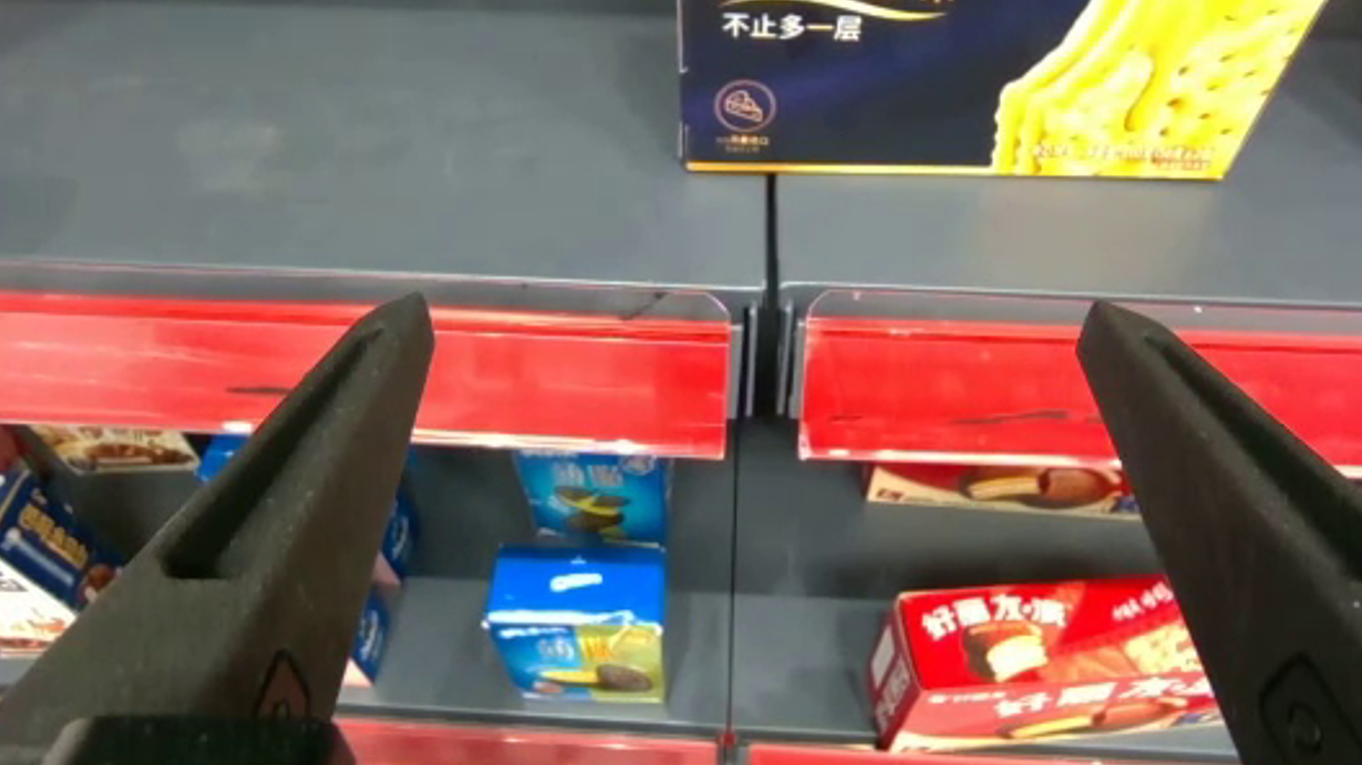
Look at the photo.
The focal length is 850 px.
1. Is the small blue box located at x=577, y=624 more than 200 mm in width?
No.
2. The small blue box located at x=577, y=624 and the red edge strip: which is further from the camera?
small blue box
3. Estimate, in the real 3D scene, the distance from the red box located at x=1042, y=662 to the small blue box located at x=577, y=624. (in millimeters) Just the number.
256
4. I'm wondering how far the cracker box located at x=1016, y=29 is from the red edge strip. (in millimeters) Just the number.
169
